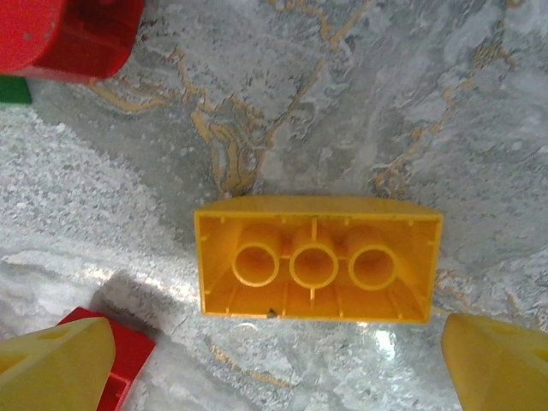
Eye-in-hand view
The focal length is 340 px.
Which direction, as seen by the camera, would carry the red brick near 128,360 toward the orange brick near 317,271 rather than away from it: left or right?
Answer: Right.
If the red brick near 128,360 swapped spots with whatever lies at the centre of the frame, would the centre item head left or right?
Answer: Left.
